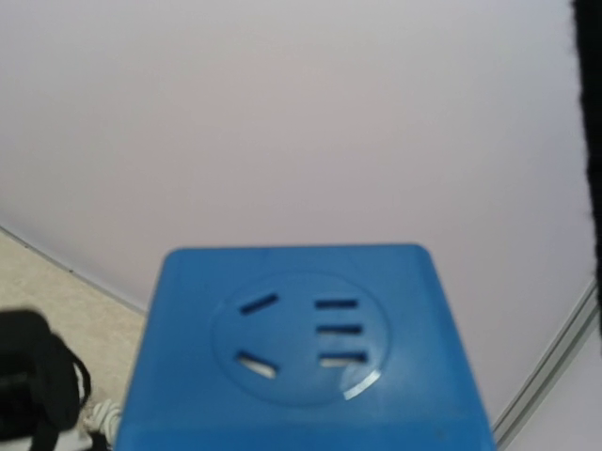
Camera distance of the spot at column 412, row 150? I'd say 64.8 cm.
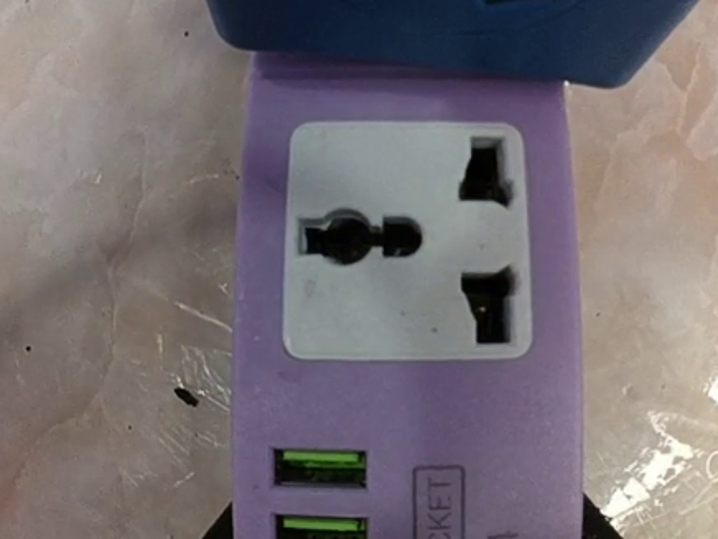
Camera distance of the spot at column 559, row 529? I'd say 7.1 cm.
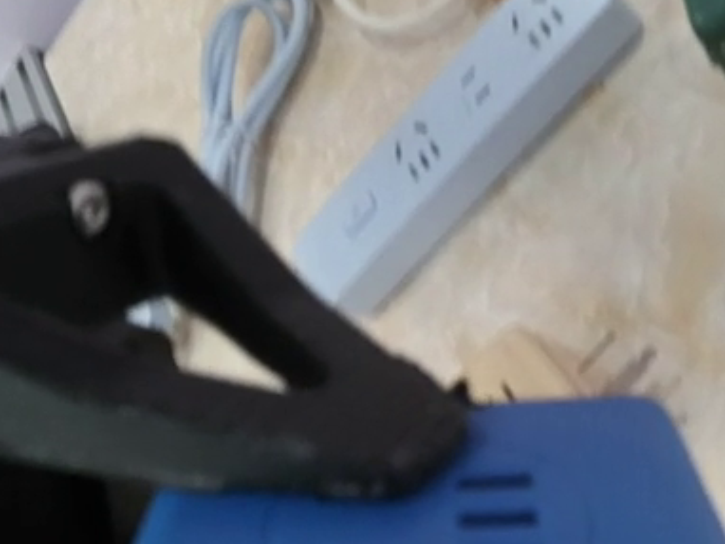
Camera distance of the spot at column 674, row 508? I'd say 9.1 cm.
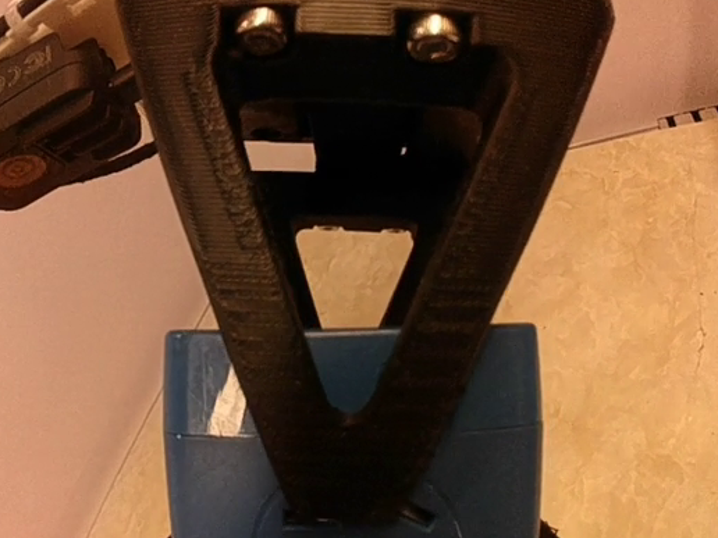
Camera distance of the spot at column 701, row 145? I'd say 36.7 cm.
